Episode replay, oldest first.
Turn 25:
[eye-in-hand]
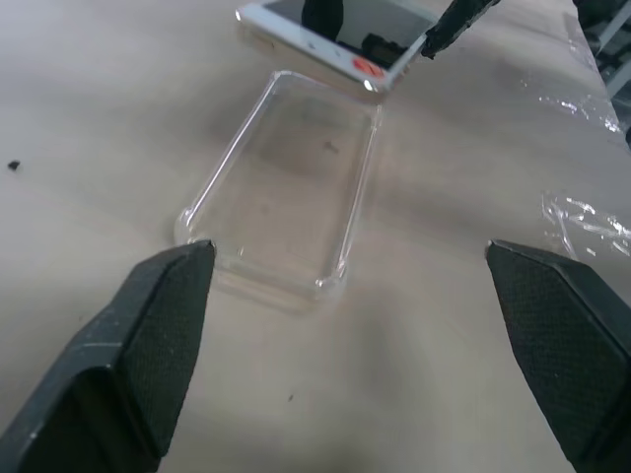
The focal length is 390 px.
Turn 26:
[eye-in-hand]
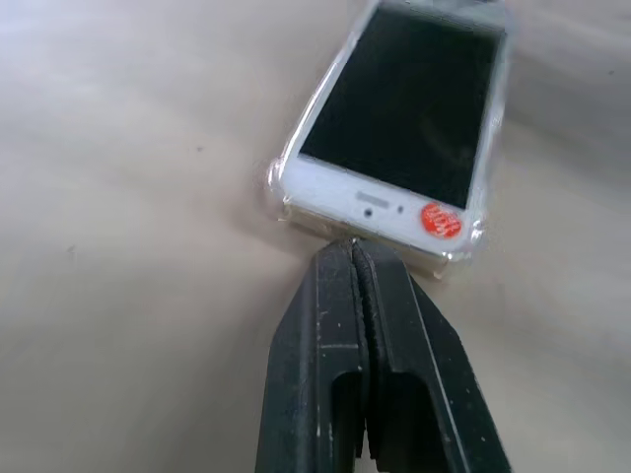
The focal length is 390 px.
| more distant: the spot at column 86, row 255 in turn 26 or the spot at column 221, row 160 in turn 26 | spot at column 221, row 160 in turn 26 |
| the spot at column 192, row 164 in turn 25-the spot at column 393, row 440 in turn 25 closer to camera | spot at column 393, row 440 in turn 25 |
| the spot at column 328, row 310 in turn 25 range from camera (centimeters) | 12.3 |
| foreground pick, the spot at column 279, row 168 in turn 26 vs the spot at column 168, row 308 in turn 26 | spot at column 168, row 308 in turn 26 |
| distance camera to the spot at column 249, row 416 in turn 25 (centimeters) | 9.6 |
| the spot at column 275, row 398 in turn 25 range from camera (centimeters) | 10.1 |
